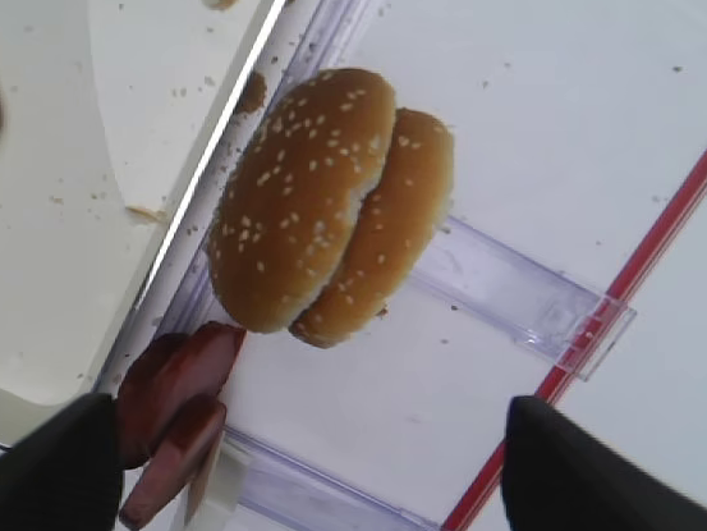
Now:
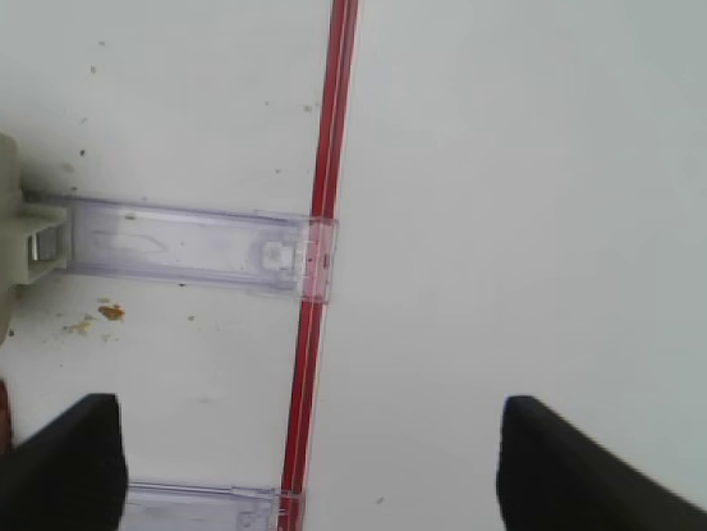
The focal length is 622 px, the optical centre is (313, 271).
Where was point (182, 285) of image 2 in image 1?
[454, 308]
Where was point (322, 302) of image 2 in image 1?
[577, 375]
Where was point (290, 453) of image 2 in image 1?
[471, 499]
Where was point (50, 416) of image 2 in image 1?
[270, 379]
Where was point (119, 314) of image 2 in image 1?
[383, 312]
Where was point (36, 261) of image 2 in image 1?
hidden
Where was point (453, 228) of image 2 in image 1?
out of view
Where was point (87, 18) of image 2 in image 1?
[508, 35]
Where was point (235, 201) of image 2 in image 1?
[548, 254]
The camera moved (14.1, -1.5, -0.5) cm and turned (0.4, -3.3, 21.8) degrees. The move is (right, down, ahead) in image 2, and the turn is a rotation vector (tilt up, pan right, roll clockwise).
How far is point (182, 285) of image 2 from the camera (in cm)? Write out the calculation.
Match in image 1: (454, 308)
Lens distortion: small
Without the rotation = (454, 308) rotated by (-0.4, 3.3, -21.8) degrees = (496, 250)
Disparity in x = 496 − 182 = 314 px
Pixels from centre = 496 − 313 = 183 px
Depth = (focal length × move right − pixels from centre × move ahead) ÷ disparity = (622 × 14.1 − 183 × (-0.5)) ÷ 314 = (8770.2 − (-91.5)) ÷ 314 = 8861.7 ÷ 314 = 28.2 cm
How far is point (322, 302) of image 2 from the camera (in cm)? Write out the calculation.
Match in image 1: (577, 375)
Lens distortion: small
Without the rotation = (577, 375) rotated by (-0.4, 3.3, -21.8) degrees = (641, 267)
Disparity in x = 641 − 322 = 319 px
Pixels from centre = 641 − 313 = 328 px
Depth = (focal length × move right − pixels from centre × move ahead) ÷ disparity = (622 × 14.1 − 328 × (-0.5)) ÷ 319 = (8770.2 − (-164)) ÷ 319 = 8934.2 ÷ 319 = 28.0 cm
